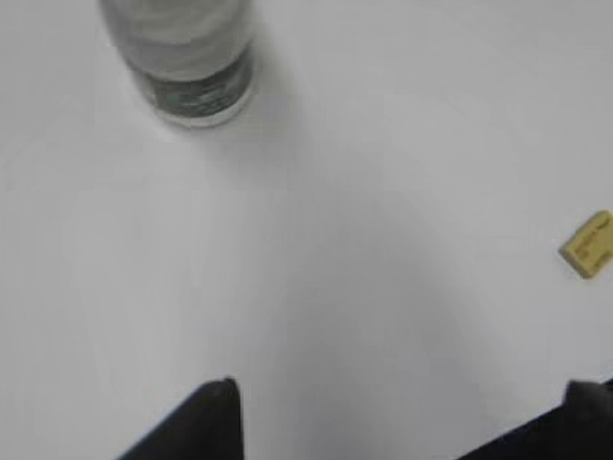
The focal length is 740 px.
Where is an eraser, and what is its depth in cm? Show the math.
Pixel: (595, 242)
Edge pixels: (578, 228), (610, 260)
Size in pixels = √((610 − 578)² + (260 − 228)²) = 45 px
Real size ≈ 2.3 cm
Depth = focal length × real size / size in pixels = 740 × 2.3 / 45 = 37.8 cm
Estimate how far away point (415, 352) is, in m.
0.375
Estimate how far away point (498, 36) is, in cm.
40.4
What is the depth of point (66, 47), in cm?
37.0
